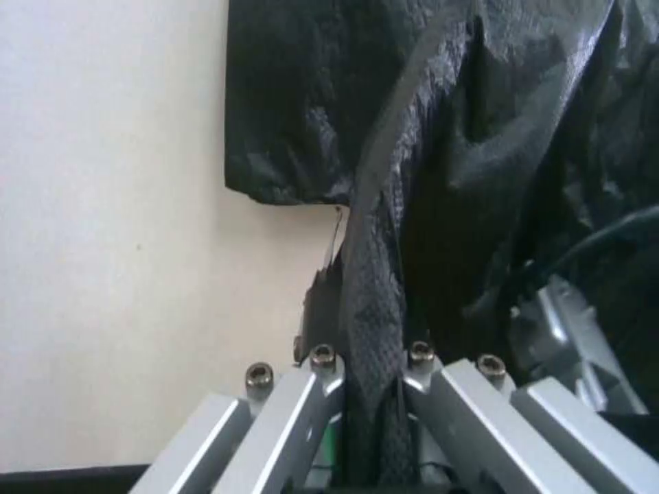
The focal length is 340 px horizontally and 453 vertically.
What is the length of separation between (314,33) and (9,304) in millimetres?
444

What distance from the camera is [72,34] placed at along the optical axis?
0.327 m

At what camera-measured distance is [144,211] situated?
0.410 m

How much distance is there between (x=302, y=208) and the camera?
17.82 inches

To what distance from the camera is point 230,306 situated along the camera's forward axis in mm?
476

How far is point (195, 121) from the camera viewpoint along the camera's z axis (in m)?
0.387

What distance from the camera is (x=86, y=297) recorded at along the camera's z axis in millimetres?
427

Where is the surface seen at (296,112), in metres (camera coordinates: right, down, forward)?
(-0.036, -0.113, 0.356)

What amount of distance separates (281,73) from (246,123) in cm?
5.3

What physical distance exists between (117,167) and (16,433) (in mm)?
321

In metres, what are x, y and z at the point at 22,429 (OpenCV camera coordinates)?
(-0.420, 0.179, 0.449)

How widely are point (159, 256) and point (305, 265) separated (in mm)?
193

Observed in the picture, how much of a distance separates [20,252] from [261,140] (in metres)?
0.311

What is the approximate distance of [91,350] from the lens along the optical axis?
447 mm

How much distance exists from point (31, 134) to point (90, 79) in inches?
3.13

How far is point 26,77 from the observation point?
332 millimetres

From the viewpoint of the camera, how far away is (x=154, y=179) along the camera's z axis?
15.74 inches

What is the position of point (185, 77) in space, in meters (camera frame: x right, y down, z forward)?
(-0.161, -0.147, 0.365)
